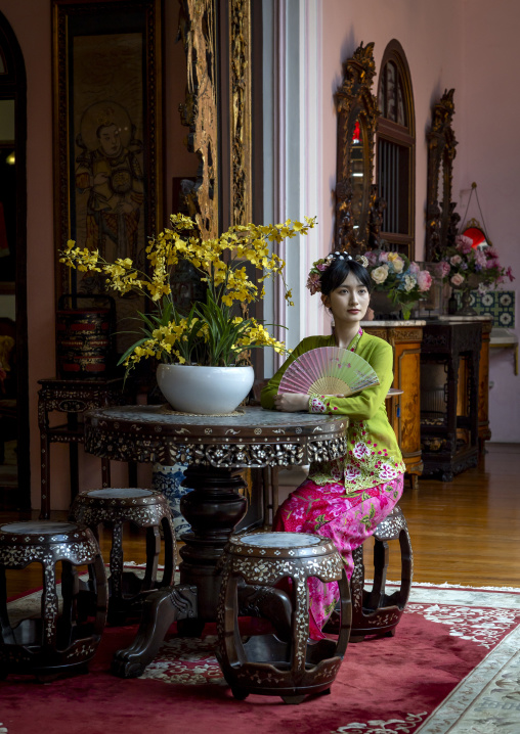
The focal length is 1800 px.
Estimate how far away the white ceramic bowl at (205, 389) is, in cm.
558.1
